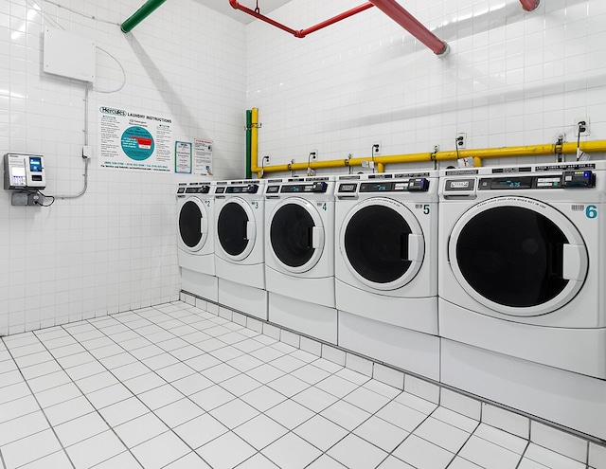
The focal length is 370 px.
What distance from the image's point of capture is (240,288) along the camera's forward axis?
129 inches

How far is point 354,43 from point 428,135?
122cm

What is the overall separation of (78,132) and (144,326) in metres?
1.82

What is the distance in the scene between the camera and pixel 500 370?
182cm

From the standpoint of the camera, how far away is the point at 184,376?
2320 mm

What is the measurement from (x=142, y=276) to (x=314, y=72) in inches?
108

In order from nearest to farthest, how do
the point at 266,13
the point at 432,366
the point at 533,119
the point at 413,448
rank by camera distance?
the point at 413,448, the point at 432,366, the point at 533,119, the point at 266,13

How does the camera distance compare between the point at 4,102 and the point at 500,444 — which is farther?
the point at 4,102

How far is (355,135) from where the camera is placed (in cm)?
351

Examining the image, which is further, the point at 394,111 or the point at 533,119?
the point at 394,111

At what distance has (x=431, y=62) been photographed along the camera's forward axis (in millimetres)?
2979

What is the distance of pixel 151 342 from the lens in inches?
113

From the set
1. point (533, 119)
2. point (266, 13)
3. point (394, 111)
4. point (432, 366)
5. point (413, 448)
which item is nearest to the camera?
point (413, 448)

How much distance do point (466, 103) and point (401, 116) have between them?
1.78ft

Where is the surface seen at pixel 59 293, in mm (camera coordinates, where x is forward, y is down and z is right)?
(3250, 517, -2146)

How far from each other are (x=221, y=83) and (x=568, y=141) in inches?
139

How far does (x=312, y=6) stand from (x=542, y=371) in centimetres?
381

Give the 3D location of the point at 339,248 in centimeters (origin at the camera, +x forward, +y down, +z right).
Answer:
(240, 9, 24)

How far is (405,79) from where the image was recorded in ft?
10.3

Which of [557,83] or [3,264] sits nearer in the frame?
[557,83]

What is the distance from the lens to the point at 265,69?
435 centimetres

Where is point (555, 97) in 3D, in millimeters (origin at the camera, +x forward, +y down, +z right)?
(2443, -909, 1670)

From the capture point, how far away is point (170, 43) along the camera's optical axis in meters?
3.90
